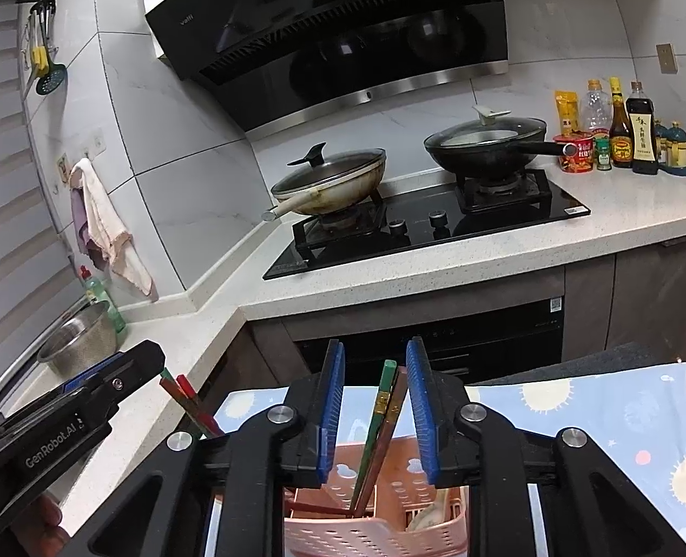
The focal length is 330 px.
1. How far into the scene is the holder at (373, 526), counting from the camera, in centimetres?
It's about 17.2 centimetres away.
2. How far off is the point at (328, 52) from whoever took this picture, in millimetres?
Close to 788 millimetres.
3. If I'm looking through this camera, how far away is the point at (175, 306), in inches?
Somewhere near 30.1 inches.
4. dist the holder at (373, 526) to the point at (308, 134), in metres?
roughly 1.119 metres
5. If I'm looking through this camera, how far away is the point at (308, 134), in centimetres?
It's 107.3 centimetres away.
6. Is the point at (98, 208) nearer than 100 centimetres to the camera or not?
Yep.
